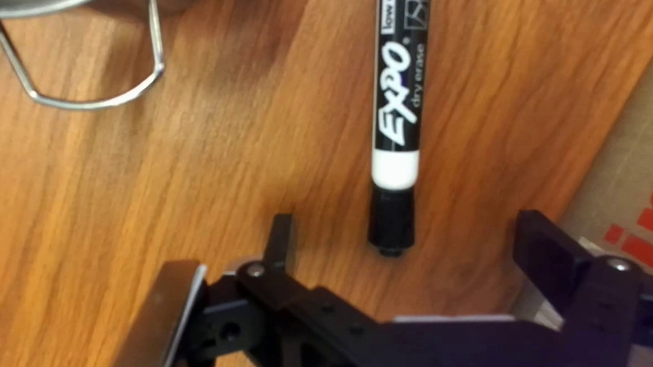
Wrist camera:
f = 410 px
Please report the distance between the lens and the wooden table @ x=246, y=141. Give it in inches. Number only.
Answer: 6.1
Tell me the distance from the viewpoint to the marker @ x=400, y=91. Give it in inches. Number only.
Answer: 5.4
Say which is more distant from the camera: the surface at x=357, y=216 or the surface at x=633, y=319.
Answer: surface at x=357, y=216
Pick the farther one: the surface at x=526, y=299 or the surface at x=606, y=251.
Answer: surface at x=526, y=299
